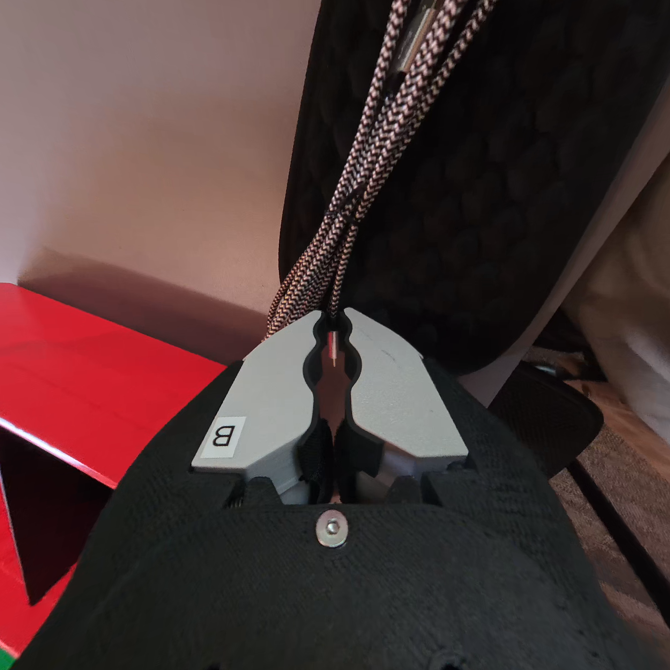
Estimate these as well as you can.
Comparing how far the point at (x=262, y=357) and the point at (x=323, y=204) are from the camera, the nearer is the point at (x=262, y=357).
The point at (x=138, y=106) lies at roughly 161 millimetres from the camera.
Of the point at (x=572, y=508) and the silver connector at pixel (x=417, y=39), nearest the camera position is the silver connector at pixel (x=417, y=39).
